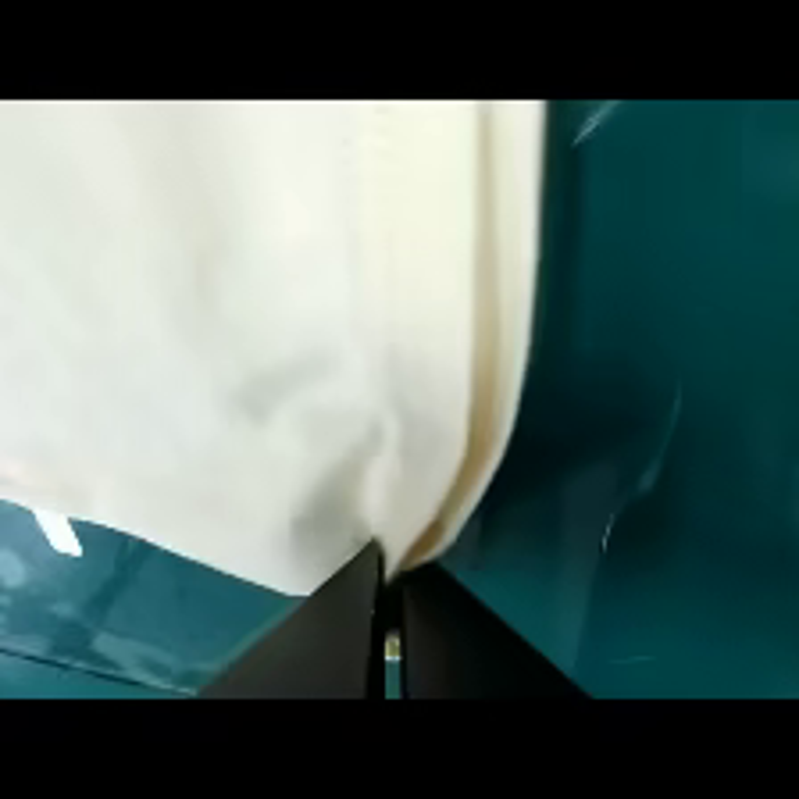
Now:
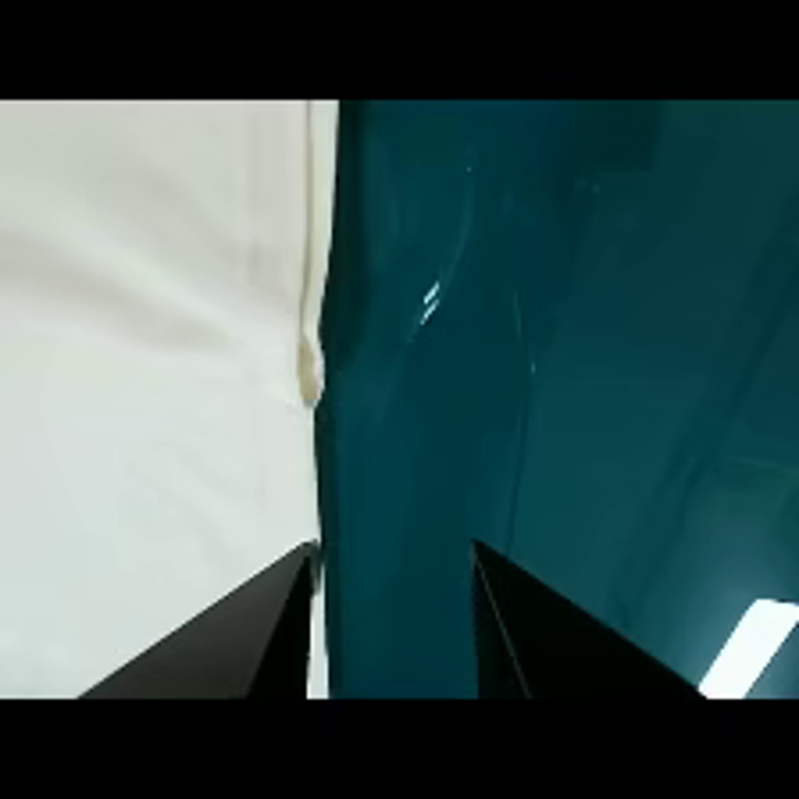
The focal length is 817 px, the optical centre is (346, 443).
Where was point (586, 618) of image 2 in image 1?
on the gripper
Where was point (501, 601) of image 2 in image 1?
on the gripper
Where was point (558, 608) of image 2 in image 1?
on the gripper
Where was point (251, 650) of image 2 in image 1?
on the gripper
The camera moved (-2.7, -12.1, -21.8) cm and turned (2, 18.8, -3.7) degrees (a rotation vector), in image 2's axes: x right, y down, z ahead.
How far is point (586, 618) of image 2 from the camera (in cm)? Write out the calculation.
In image 1: it moves with the camera, so can't triangulate
Depth ≈ 13.1 cm
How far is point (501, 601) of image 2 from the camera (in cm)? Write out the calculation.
In image 1: it moves with the camera, so can't triangulate
Depth ≈ 14.8 cm
